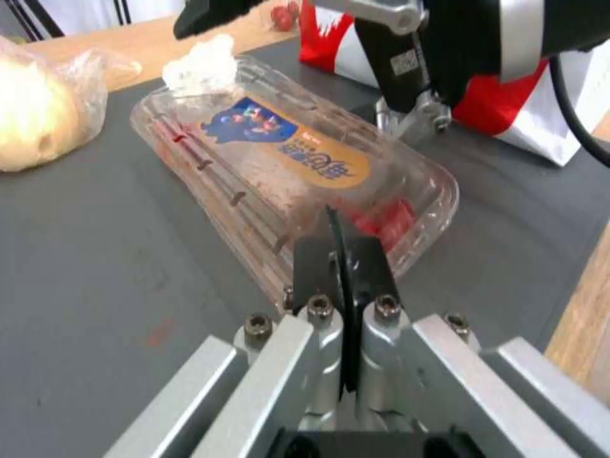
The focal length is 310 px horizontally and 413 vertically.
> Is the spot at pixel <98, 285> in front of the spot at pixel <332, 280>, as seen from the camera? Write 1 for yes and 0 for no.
0
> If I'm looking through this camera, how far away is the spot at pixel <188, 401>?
Around 6.9 centimeters
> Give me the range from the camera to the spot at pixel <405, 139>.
Around 17.9 centimeters
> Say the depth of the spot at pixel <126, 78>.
Around 35.8 centimeters
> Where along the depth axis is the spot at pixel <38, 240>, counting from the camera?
Around 18.4 centimeters
